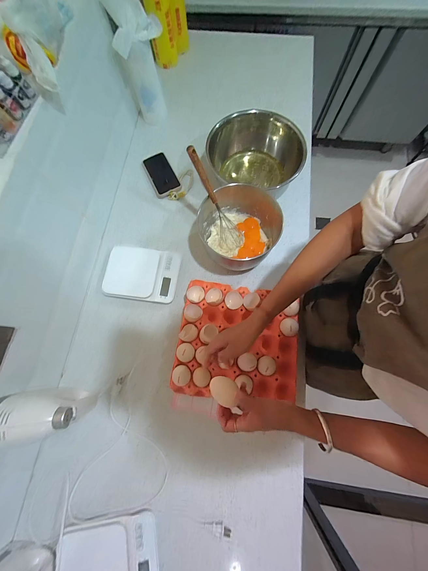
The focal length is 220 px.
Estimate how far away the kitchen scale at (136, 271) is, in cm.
62.0
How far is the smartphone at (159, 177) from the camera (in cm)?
70.6
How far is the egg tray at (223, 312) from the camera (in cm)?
55.2
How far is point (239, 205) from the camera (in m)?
0.528
